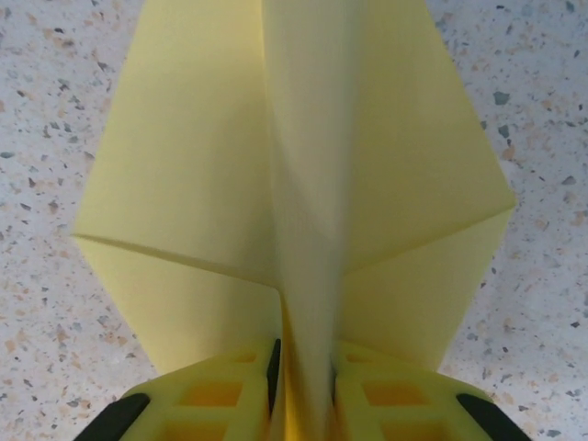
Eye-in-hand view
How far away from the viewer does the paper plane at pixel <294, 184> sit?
Estimated at 0.092 m.
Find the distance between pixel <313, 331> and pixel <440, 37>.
My estimate is 0.082 m.
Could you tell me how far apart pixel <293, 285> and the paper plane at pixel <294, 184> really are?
They're about 0.026 m apart.
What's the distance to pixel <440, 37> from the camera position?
It's about 0.093 m away.
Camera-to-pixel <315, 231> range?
Maybe 0.091 m.
